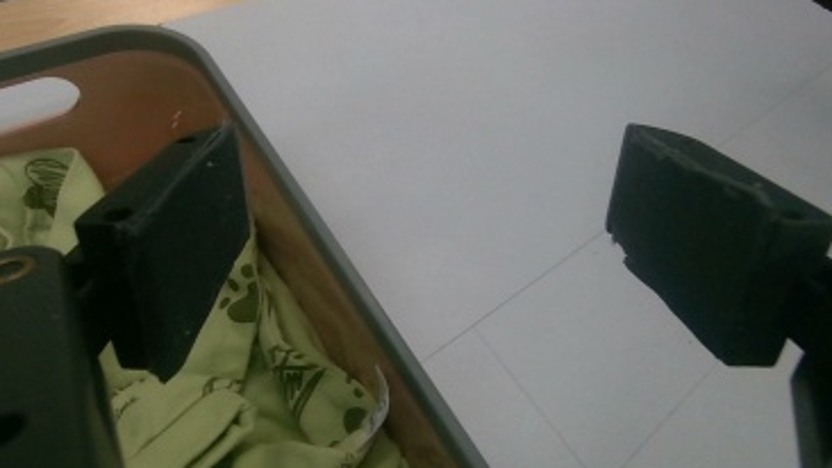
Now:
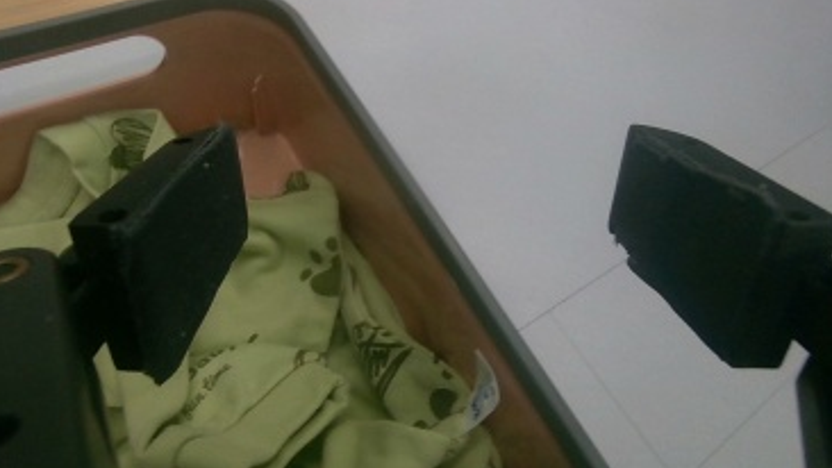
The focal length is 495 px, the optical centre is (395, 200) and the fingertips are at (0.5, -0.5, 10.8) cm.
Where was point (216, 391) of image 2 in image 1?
[121, 424]
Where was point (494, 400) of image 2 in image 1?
[384, 412]
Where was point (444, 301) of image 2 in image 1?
[353, 320]
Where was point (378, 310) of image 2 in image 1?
[293, 333]
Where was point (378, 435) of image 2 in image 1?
[278, 455]
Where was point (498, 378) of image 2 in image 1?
[392, 390]
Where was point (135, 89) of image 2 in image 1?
[50, 130]
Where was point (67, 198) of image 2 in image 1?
out of view
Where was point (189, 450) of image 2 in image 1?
out of view
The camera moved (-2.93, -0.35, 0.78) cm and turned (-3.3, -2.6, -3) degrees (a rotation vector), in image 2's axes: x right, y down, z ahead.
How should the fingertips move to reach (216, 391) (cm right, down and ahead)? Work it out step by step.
Same point in image 1: (121, 424)
Lens distortion: small
Without the rotation = (121, 424) rotated by (3.3, 2.6, 3) degrees = (145, 372)
Parallax in x = 145 − 216 = -71 px
Pixels from centre = 145 − 395 = -250 px
Depth = (focal length × move right − pixels from centre × move ahead) ÷ parallax = (495 × (-2.93) − (-250) × 0.78) ÷ (-71) = (-1450.35 − (-195)) ÷ (-71) = -1255.35 ÷ (-71) = 17.7 cm
Right of the camera = (x − centre x) × depth ÷ focal length = (216 − 395) × 17.7 ÷ 495 = -6.4 cm
Down from the camera = (y − centre y) × depth ÷ focal length = (391 − 200) × 17.7 ÷ 495 = 6.8 cm
Offset = (right, down, depth) − fingertips = (-6.4, 6.8, 17.7) − (0.5, -0.5, 10.8) = (-6.9, 7.3, 6.9) cm
Would closing now pinch that exact spot? no
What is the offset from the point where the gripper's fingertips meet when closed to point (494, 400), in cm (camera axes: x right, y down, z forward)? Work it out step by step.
Same point in image 1: (384, 412)
Lens distortion: small
Without the rotation = (384, 412) rotated by (3.3, 2.6, 3) degrees = (396, 379)
Parallax in x = 396 − 494 = -98 px
Pixels from centre = 396 − 395 = 1 px
Depth = (focal length × move right − pixels from centre × move ahead) ÷ parallax = (495 × (-2.93) − 1 × 0.78) ÷ (-98) = (-1450.35 − 0.78) ÷ (-98) = -1451.13 ÷ (-98) = 14.8 cm
Right of the camera = (x − centre x) × depth ÷ focal length = (494 − 395) × 14.8 ÷ 495 = 3.0 cm
Down from the camera = (y − centre y) × depth ÷ focal length = (400 − 200) × 14.8 ÷ 495 = 6.0 cm
Offset = (right, down, depth) − fingertips = (3.0, 6.0, 14.8) − (0.5, -0.5, 10.8) = (2.5, 6.5, 4.0) cm
Would closing now pinch that exact spot? no
